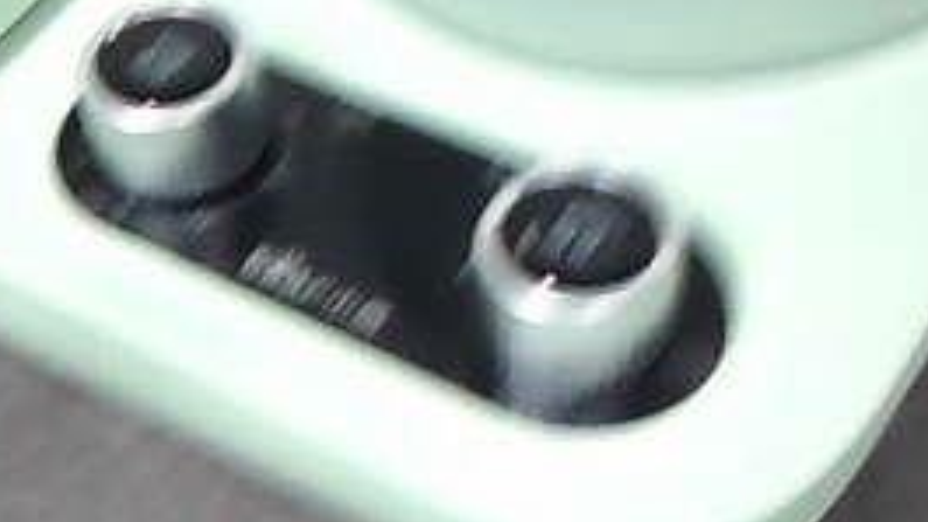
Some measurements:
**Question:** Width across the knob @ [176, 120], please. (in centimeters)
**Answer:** 3.4 cm

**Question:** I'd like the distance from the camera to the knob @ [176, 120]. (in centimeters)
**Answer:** 28.4 cm

